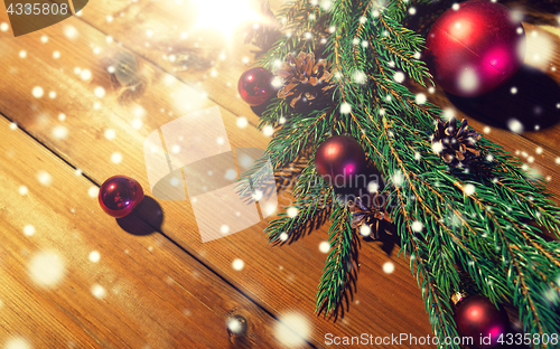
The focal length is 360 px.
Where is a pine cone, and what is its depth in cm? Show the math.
Pixel: (305, 81)
Opposite edges: (290, 54), (318, 107)
Span in the image = √((318 − 290)² + (107 − 54)²) = 60 px
True span ≈ 4.3 cm
Distance = focal length × true span / span in the image = 360 × 4.3 / 60 = 25.8 cm
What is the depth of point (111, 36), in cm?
33.6
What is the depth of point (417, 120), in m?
0.259
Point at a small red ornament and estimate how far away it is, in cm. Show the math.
Pixel: (341, 161)
Opposite edges: (333, 137), (348, 187)
Span in the image = √((348 − 333)² + (187 − 137)²) = 52 px
True span ≈ 3.5 cm
Distance = focal length × true span / span in the image = 360 × 3.5 / 52 = 24.2 cm
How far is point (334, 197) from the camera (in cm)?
26.0
